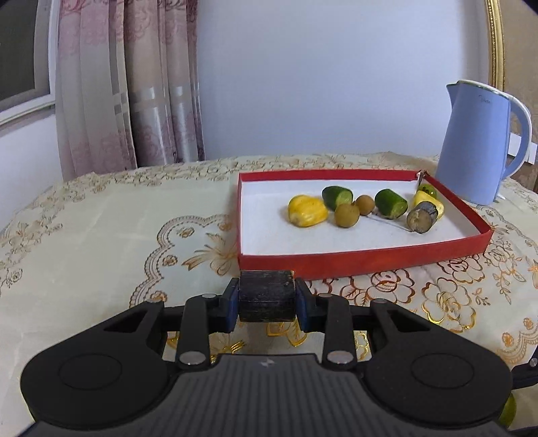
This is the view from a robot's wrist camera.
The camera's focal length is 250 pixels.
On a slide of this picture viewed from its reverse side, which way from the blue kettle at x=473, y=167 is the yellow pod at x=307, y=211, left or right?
Right.
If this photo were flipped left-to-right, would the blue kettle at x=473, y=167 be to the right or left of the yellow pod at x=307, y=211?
Left.
